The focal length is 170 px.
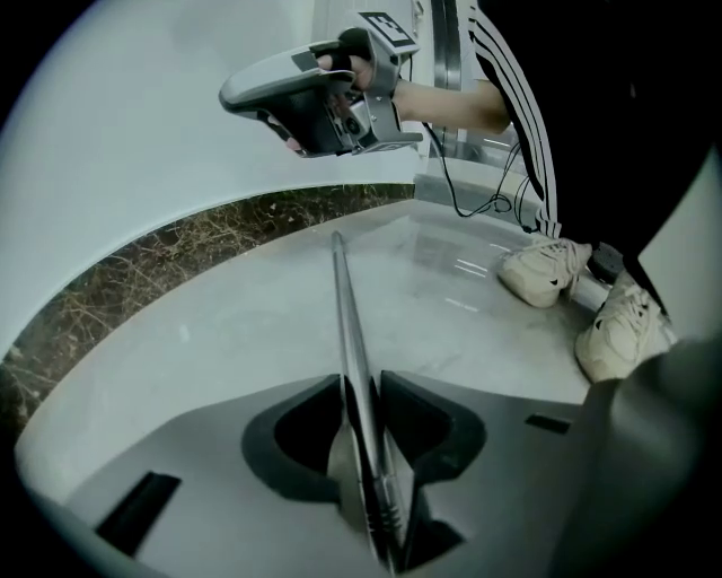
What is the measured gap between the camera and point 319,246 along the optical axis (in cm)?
34.1

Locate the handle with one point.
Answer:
[344, 315]

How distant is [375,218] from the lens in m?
0.558

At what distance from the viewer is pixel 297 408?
64 mm

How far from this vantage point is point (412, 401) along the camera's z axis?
7.4 cm

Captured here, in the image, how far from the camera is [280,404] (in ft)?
0.207
